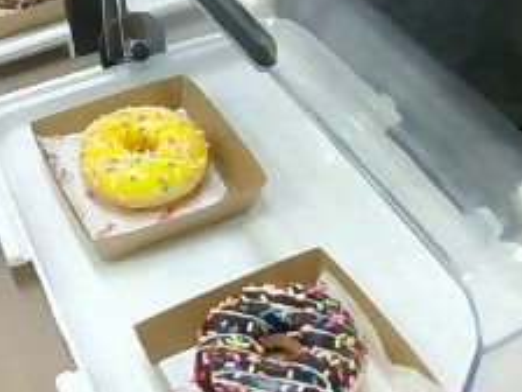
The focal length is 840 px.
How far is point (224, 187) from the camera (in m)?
0.594
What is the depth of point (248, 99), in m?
0.678
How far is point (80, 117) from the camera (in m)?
0.638
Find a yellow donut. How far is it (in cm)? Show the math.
Position in the image: (145, 155)
Endpoints: (80, 158), (206, 158)
Apparent span = 206 − 80 = 126 px
Actual span ≈ 8.8 cm
Distance = focal length × actual span ÷ apparent span = 840 × 8.8 ÷ 126 = 58.7 cm
